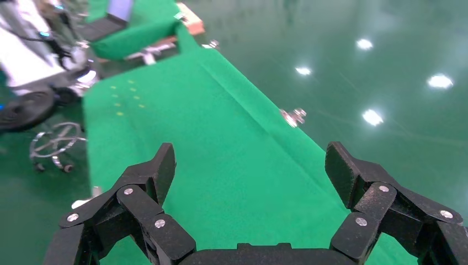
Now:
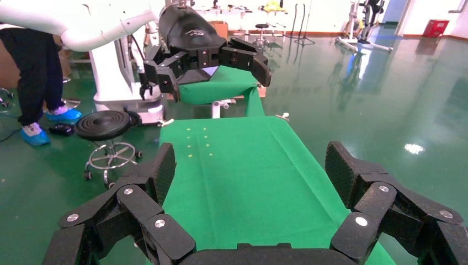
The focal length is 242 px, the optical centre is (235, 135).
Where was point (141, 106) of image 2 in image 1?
[69, 79]
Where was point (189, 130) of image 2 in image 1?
[114, 87]
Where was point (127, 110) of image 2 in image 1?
[55, 87]
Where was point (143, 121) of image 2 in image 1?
[79, 94]
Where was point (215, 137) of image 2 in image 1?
[143, 87]
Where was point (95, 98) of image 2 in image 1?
[9, 85]
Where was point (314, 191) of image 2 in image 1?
[248, 111]
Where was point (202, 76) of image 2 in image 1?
[116, 24]
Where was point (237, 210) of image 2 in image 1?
[175, 151]
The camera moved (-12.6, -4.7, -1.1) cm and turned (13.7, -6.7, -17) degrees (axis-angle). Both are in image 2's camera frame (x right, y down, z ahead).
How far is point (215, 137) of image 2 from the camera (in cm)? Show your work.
Match in image 1: (143, 87)
Lens distortion: small
With the camera's turn undone = (143, 87) rotated by (-13.7, 6.7, 17) degrees = (184, 126)
Parallax in x = 184 - 215 = -31 px
Pixels from centre = 184 - 235 = -51 px
Depth = (focal length * move right - pixels from centre * move ahead) / parallax = (242 * (-12.6) - (-51) * (-1.1)) / (-31) = (-3049.2 - 56.1) / (-31) = -3105.3 / (-31) = 100.2 cm
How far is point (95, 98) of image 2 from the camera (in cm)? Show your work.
Match in image 1: (9, 85)
Lens distortion: small
With the camera's turn undone = (9, 85) rotated by (-13.7, 6.7, 17) degrees = (78, 93)
Parallax in x = 78 - 95 = -17 px
Pixels from centre = 78 - 235 = -157 px
Depth = (focal length * move right - pixels from centre * move ahead) / parallax = (242 * (-12.6) - (-157) * (-1.1)) / (-17) = (-3049.2 - 172.7) / (-17) = -3221.9 / (-17) = 189.5 cm
